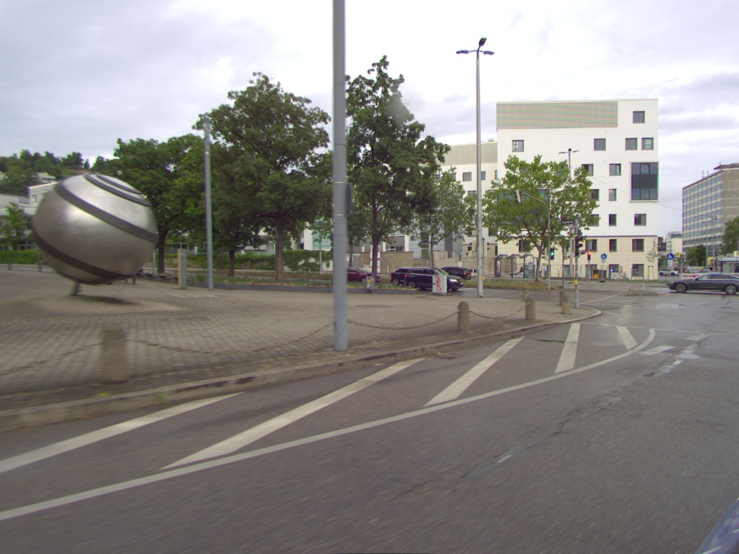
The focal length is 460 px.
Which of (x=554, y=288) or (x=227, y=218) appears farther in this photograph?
(x=554, y=288)

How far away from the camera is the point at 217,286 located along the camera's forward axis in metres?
23.7

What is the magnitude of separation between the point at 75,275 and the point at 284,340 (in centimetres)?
754

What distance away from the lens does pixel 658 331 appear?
12.0m

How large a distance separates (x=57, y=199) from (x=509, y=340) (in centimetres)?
1167

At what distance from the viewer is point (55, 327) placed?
9.68 meters

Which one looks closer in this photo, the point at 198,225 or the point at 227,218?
the point at 227,218

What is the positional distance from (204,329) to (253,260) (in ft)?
187

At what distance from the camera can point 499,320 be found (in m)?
12.9

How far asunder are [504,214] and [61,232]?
1146 inches

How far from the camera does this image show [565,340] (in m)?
10.5

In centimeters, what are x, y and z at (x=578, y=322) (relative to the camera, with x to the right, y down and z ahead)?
(654, 135, 1410)

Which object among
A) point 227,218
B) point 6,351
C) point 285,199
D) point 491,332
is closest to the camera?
point 6,351

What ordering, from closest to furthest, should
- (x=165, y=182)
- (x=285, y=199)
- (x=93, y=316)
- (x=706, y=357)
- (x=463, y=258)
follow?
1. (x=706, y=357)
2. (x=93, y=316)
3. (x=285, y=199)
4. (x=165, y=182)
5. (x=463, y=258)

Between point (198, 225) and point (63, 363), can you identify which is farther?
point (198, 225)

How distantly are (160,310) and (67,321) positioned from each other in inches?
95.9

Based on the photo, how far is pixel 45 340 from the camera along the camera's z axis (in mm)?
8182

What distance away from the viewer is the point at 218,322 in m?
10.8

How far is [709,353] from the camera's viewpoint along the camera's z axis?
28.6 feet

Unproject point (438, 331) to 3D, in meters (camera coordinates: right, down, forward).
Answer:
(1.57, 1.19, 10.35)

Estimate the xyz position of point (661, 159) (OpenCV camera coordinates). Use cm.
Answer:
(4402, -1703, 6749)

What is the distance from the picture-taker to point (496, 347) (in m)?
9.27

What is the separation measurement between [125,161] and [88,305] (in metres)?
24.2
